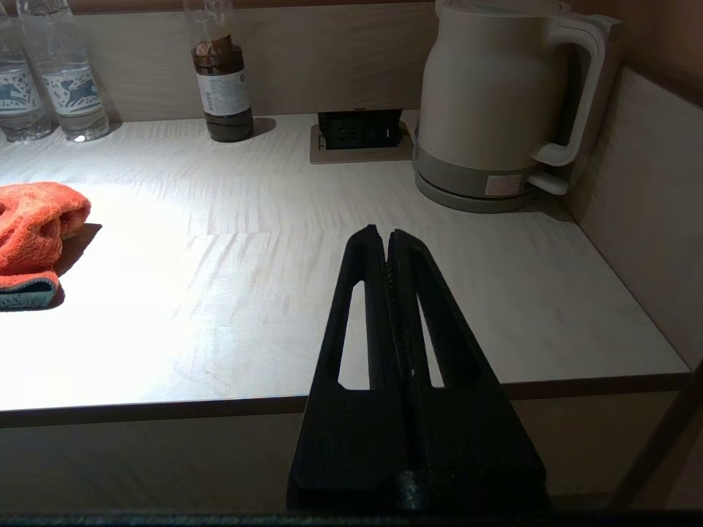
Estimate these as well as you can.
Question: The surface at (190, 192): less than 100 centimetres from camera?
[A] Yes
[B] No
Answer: A

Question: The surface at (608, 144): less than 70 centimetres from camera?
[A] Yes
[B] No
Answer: A

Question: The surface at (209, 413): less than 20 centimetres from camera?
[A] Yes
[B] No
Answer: B

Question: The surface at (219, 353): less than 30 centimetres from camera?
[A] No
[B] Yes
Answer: A

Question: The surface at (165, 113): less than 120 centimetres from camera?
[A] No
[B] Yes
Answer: B

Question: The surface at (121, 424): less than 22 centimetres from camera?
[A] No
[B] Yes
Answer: A

